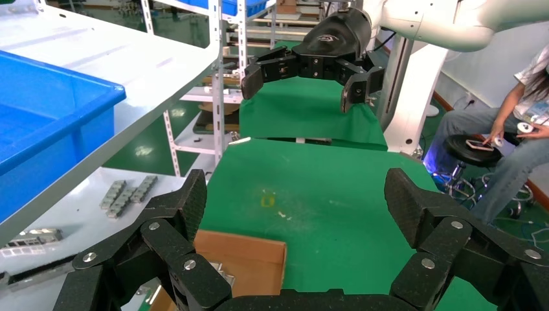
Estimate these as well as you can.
1. Distance between the spot at pixel column 63, row 22 and the spot at pixel column 333, row 46 please
[A] 1264 millimeters
[B] 685 millimeters
[B] 685 millimeters
2. Distance between the spot at pixel column 40, row 148 and the spot at pixel column 129, row 74 please
[A] 202 millimeters
[B] 341 millimeters
[B] 341 millimeters
3. Distance between the spot at pixel column 272, row 36 and the spot at pixel column 404, row 251 please
[A] 4115 millimeters
[B] 2071 millimeters
[B] 2071 millimeters
4. Find the depth of the spot at pixel column 63, row 22.
[A] 325 millimeters
[B] 1354 millimeters
[C] 663 millimeters
[C] 663 millimeters
5. Looking from the camera, how much further away is the spot at pixel column 404, row 251 than the spot at pixel column 333, row 46?
[A] 227 millimeters
[B] 350 millimeters
[C] 147 millimeters
[D] 95 millimeters
[A] 227 millimeters
6. What's the z-distance of the spot at pixel column 40, row 148 from the camera?
[A] 517 millimeters
[B] 240 millimeters
[C] 111 millimeters
[D] 52 millimeters
[B] 240 millimeters
